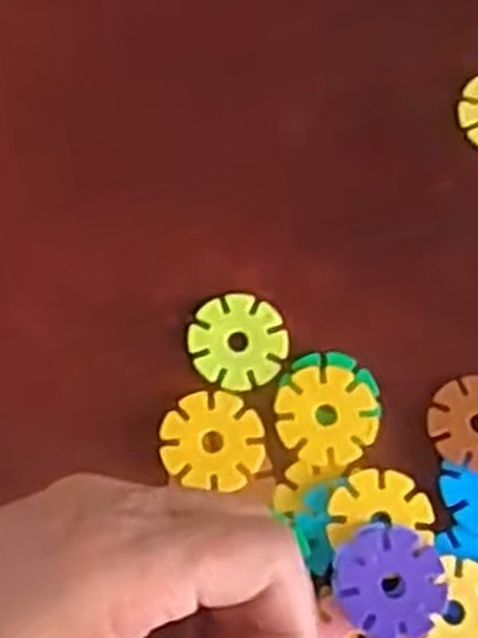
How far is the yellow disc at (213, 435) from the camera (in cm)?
31.0
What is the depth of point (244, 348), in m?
0.32
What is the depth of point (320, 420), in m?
0.31
